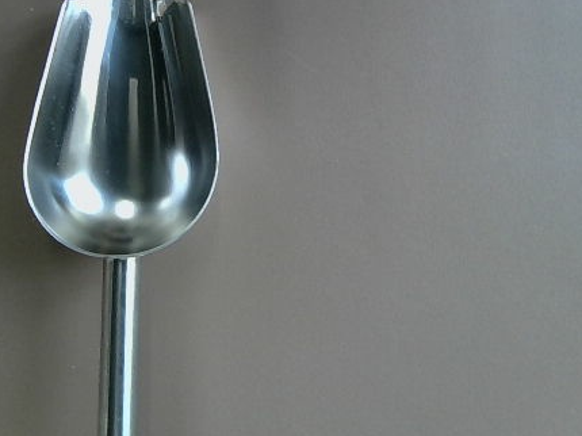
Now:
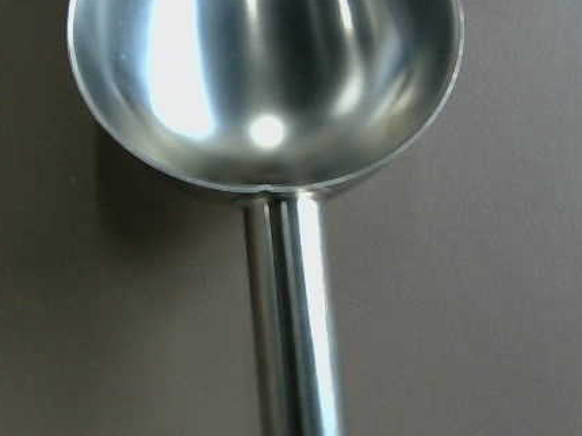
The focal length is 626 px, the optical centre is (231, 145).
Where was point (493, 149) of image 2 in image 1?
[261, 219]
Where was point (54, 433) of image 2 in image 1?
[18, 349]
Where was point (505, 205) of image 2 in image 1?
[263, 250]
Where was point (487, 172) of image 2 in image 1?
[256, 231]
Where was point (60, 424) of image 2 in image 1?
[21, 345]
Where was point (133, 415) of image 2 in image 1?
[58, 343]
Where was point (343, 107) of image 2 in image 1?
[161, 207]
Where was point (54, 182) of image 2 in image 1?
[22, 221]
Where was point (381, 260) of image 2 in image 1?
[192, 275]
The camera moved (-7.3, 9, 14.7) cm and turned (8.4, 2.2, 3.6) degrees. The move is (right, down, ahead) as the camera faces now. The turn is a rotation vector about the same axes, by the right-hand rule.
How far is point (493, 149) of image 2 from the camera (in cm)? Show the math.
In image 1: (261, 219)
Lens distortion: small
Corrected for the turn = (261, 219) rotated by (-8.4, -2.2, -3.6) degrees = (245, 313)
Disparity in x = 245 − 493 = -248 px
Pixels from centre = 245 − 231 = 14 px
Depth = (focal length × move right − pixels from centre × move ahead) ÷ disparity = (626 × (-7.3) − 14 × 14.7) ÷ (-248) = (-4569.8 − 205.8) ÷ (-248) = -4775.6 ÷ (-248) = 19.3 cm
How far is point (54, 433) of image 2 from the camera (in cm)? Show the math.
In image 1: (18, 349)
Lens distortion: small
Corrected for the turn = (18, 349) rotated by (-8.4, -2.2, -3.6) degrees = (-7, 475)
Disparity in x = -7 − 54 = -61 px
Pixels from centre = -7 − 231 = -238 px
Depth = (focal length × move right − pixels from centre × move ahead) ÷ disparity = (626 × (-7.3) − (-238) × 14.7) ÷ (-61) = (-4569.8 − (-3498.6)) ÷ (-61) = -1071.2 ÷ (-61) = 17.6 cm
